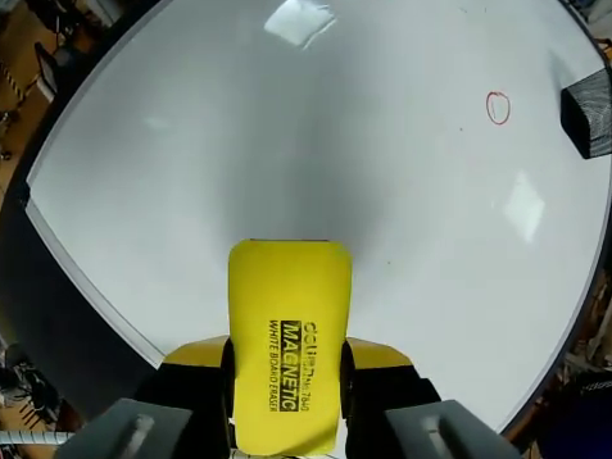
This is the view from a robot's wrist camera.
sensor-to-spot at pixel (x=422, y=91) distance: 18 centimeters
front-most of the spot at pixel (x=105, y=119), the spot at pixel (x=297, y=254): the spot at pixel (x=297, y=254)
the spot at pixel (x=418, y=253) distance from lens: 18 centimeters
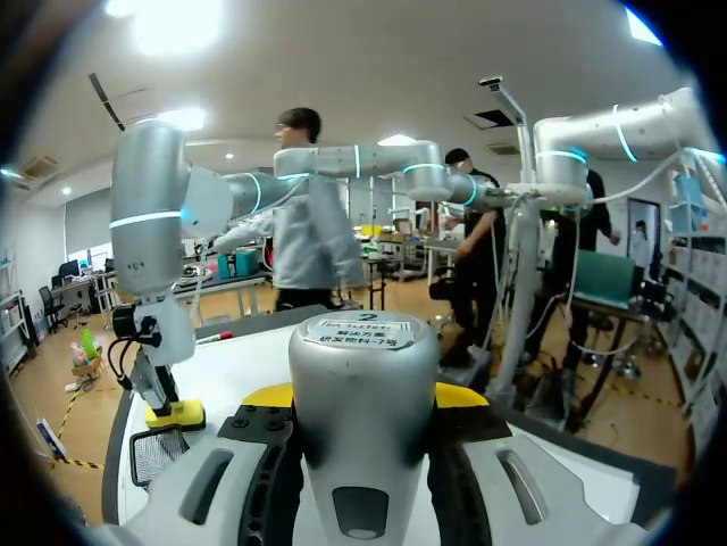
sensor-to-spot at pixel (x=453, y=360) distance: 118 centimeters
front-most of the spot at pixel (x=422, y=256), the spot at pixel (x=210, y=391): the spot at pixel (x=210, y=391)
the spot at pixel (x=235, y=399) distance from lens: 36 centimeters
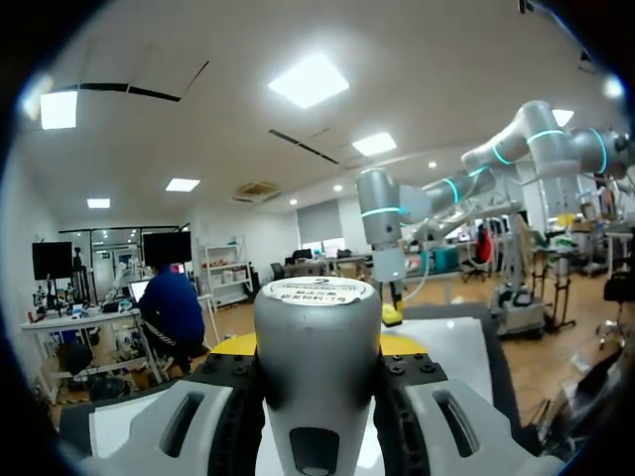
sensor-to-spot at pixel (x=404, y=113) distance: 225 centimeters
front-most of the spot at pixel (x=439, y=342), the spot at pixel (x=306, y=351): the spot at pixel (x=306, y=351)
the spot at pixel (x=216, y=321) distance from lens: 337 centimeters
